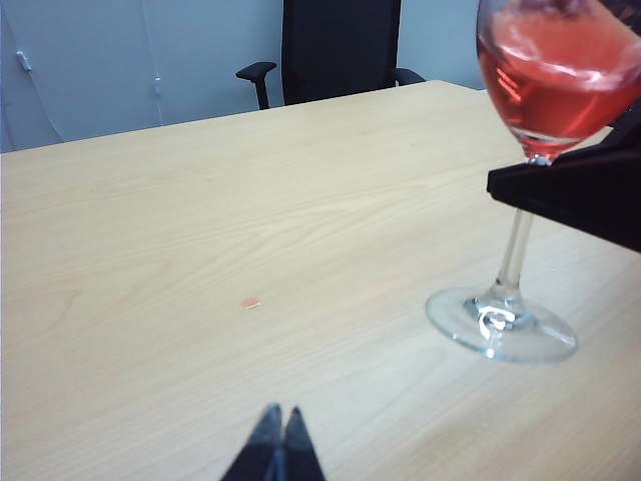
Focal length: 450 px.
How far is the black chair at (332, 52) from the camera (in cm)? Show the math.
Actual size ≈ 44.5 cm
Edge pixels: (281, 52), (396, 52)
Apparent size = 396 - 281 = 115 px
Distance from the camera = focal length · actual size / apparent size = 450 · 44.5 / 115 = 174.1 cm
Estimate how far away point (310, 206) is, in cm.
47.5
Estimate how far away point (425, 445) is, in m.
0.244
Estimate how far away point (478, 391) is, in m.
0.274
